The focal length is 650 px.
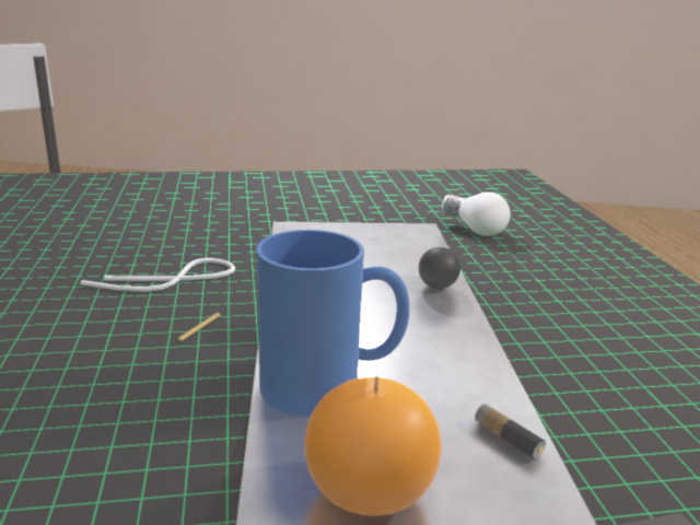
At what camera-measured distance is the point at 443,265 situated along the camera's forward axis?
64.3 centimetres

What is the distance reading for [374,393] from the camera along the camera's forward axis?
369mm

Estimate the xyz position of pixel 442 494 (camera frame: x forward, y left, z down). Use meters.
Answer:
(0.401, -0.057, 0.142)

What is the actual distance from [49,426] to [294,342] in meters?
0.178

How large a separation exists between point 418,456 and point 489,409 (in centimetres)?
12.2

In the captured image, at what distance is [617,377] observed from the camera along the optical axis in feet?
1.743

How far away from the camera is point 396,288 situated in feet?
1.545

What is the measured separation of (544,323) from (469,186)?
43.8 cm

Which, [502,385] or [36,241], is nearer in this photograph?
[502,385]

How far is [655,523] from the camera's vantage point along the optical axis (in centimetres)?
33.5

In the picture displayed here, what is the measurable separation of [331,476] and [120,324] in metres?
0.304

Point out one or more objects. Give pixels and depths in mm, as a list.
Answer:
- battery [510,431]: 441 mm
- ball [439,268]: 643 mm
- mug [315,315]: 435 mm

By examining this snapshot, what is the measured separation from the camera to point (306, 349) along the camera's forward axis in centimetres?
44.5

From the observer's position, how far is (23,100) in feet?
5.629

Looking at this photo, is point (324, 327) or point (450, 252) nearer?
point (324, 327)

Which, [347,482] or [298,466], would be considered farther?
[298,466]

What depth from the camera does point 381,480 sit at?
0.346m

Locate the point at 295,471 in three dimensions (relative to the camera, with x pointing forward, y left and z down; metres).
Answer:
(0.414, 0.034, 0.133)
